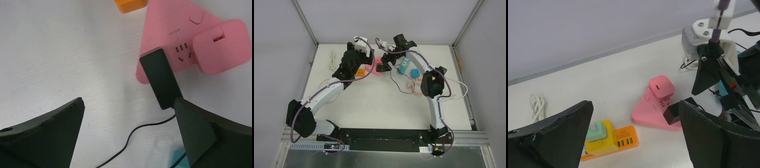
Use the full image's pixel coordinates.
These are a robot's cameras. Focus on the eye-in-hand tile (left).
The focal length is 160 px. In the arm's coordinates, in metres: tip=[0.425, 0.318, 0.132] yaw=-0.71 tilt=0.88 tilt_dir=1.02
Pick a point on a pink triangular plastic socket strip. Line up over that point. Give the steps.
Pink triangular plastic socket strip: pixel (165, 26)
Spot straight below the gripper: (143, 92)
Offset right in the image ≈ 0.036 m
Offset up in the image ≈ 0.092 m
Image right, in the arm's axes = (cos(yaw), sin(yaw)) = (cos(-0.71), sin(-0.71)) = (0.758, -0.652)
Image up, in the arm's axes = (-sin(yaw), cos(yaw)) = (0.652, 0.758)
Move = offset right * image right + offset up * image up = 0.036 * (0.758, -0.652) + 0.092 * (0.652, 0.758) = (0.087, 0.046) m
New position = tip + move = (0.425, 0.318) + (0.087, 0.046) = (0.512, 0.364) m
Length of the move = sqrt(0.087^2 + 0.046^2) = 0.098 m
Already lined up (within 0.02 m)? 0.098 >= 0.02, so no
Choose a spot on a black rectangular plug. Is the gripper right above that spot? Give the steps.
Black rectangular plug: pixel (161, 77)
Spot straight below the gripper: (143, 92)
Offset right in the image ≈ 0.031 m
Offset up in the image ≈ 0.022 m
Image right, in the arm's axes = (cos(yaw), sin(yaw)) = (cos(-0.71), sin(-0.71)) = (0.758, -0.652)
Image up, in the arm's axes = (-sin(yaw), cos(yaw)) = (0.652, 0.758)
Move = offset right * image right + offset up * image up = 0.031 * (0.758, -0.652) + 0.022 * (0.652, 0.758) = (0.038, -0.004) m
New position = tip + move = (0.425, 0.318) + (0.038, -0.004) = (0.463, 0.314) m
Length of the move = sqrt(0.038^2 + (-0.004)^2) = 0.038 m
Lined up (within 0.02 m)? 0.038 >= 0.02, so no
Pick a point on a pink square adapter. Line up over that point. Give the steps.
Pink square adapter: pixel (223, 44)
Spot straight below the gripper: (143, 92)
Offset right in the image ≈ 0.105 m
Offset up in the image ≈ 0.062 m
Image right, in the arm's axes = (cos(yaw), sin(yaw)) = (cos(-0.71), sin(-0.71)) = (0.758, -0.652)
Image up, in the arm's axes = (-sin(yaw), cos(yaw)) = (0.652, 0.758)
Move = offset right * image right + offset up * image up = 0.105 * (0.758, -0.652) + 0.062 * (0.652, 0.758) = (0.120, -0.021) m
New position = tip + move = (0.425, 0.318) + (0.120, -0.021) = (0.545, 0.297) m
Length of the move = sqrt(0.120^2 + (-0.021)^2) = 0.122 m
Already lined up (within 0.02 m)? 0.122 >= 0.02, so no
